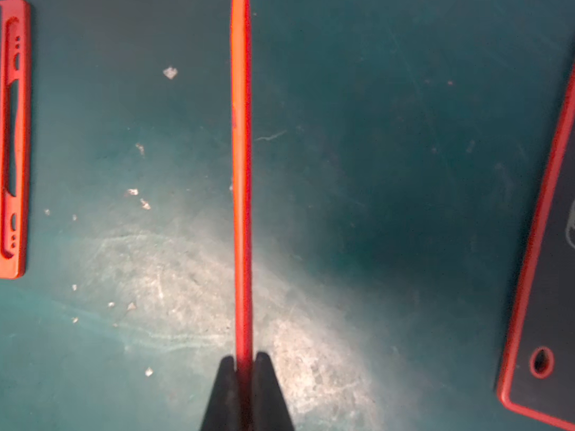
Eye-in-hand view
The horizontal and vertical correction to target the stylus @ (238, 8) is 1 mm left and 83 mm up.
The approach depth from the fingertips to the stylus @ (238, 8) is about 37 mm.
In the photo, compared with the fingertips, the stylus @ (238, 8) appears higher.
